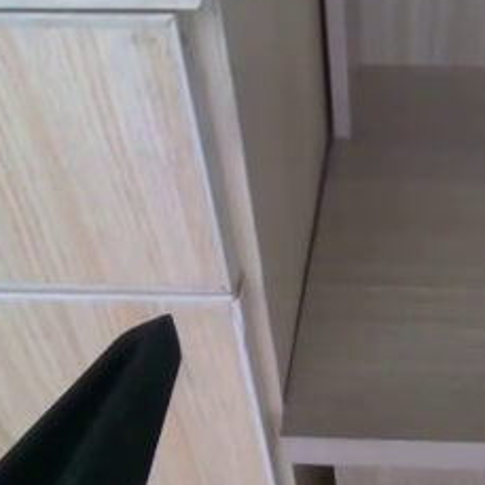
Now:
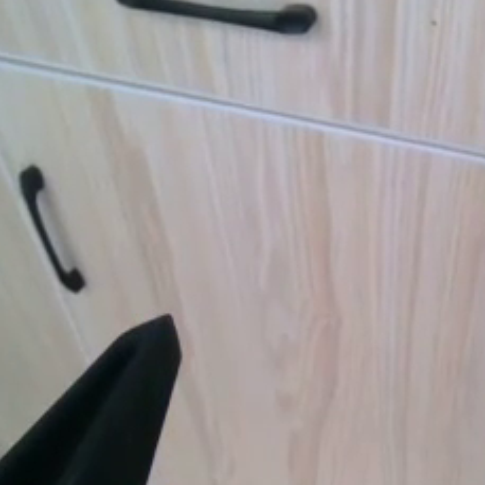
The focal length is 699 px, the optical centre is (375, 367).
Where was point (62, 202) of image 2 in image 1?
out of view
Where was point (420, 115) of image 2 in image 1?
[27, 261]
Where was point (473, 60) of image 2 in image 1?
[59, 193]
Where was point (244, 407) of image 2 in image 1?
out of view
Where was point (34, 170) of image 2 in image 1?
out of view
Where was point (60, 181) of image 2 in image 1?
out of view
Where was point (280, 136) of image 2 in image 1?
out of view
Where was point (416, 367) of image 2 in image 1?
out of view
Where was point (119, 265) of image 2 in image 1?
out of view
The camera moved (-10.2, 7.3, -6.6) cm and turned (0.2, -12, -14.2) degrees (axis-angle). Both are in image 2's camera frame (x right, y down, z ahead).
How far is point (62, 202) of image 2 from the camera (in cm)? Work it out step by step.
Match in image 1: out of view, so can't triangulate
Estimated depth ≈ 61.1 cm
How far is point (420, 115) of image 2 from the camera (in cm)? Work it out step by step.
Match in image 1: (27, 261)
Lens distortion: small
With the camera's turn undone = (27, 261) rotated by (-0.2, 12, 14.2) degrees = (226, 212)
Disparity in x = 226 − 420 = -194 px
Pixels from centre = 226 − 375 = -149 px
Depth = (focal length × move right − pixels from centre × move ahead) / disparity = (699 × (-10.2) − (-149) × (-6.6)) / (-194) = (-7129.8 − 983.4) / (-194) = -8113.2 / (-194) = 41.8 cm
